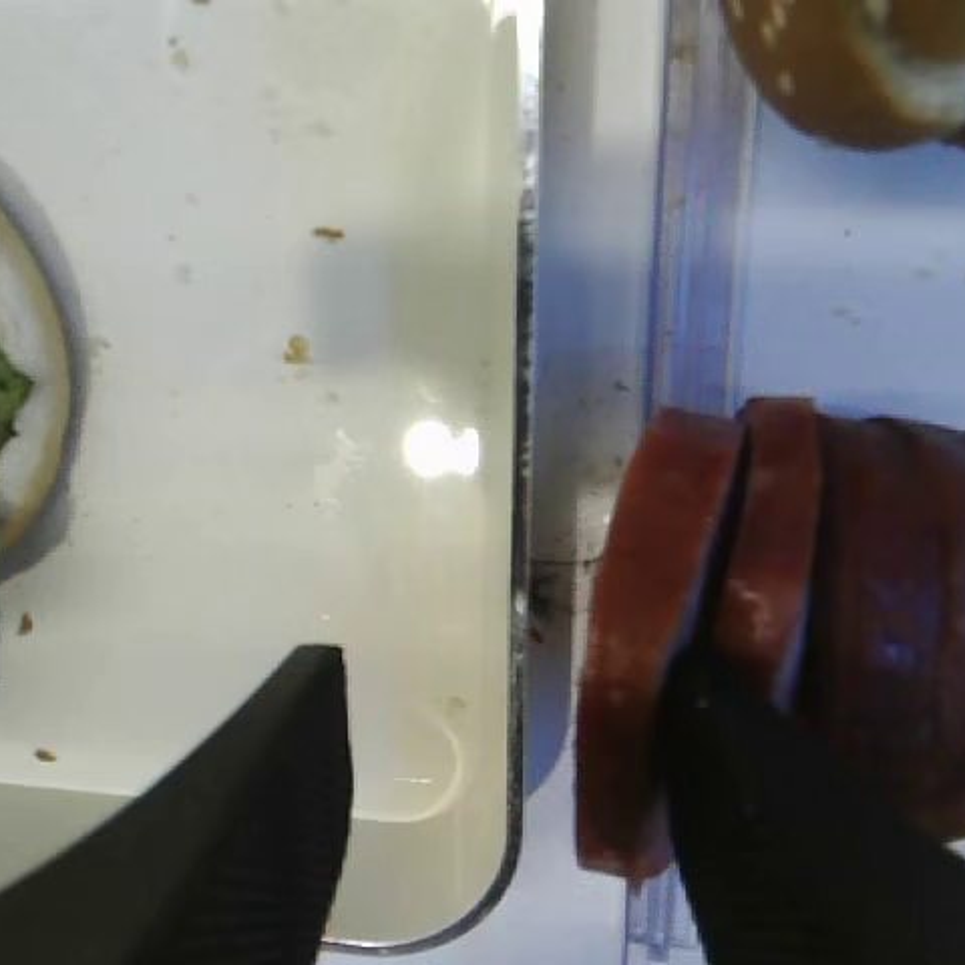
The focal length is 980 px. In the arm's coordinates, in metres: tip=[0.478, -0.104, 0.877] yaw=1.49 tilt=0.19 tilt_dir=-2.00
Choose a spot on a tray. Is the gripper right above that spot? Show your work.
Tray: pixel (262, 191)
Going straight down, the gripper lands at: (565, 490)
Offset right in the picture ≈ -0.053 m
Offset up in the picture ≈ 0.052 m
Picture right, in the arm's axes = (cos(yaw), sin(yaw)) = (cos(1.49), sin(1.49)) = (0.081, 0.997)
Picture up, in the arm's axes = (-sin(yaw), cos(yaw)) = (-0.997, 0.081)
Move = offset right × picture right + offset up × picture up = -0.053 × (0.081, 0.997) + 0.052 × (-0.997, 0.081) = (-0.056, -0.049) m
Goal = tip + move = (0.478, -0.104) + (-0.056, -0.049) = (0.422, -0.153) m
Length of the move = √((-0.056)² + (-0.049)²) = 0.074 m
Lined up (within 0.02 m)? 0.074 ≥ 0.02, so no
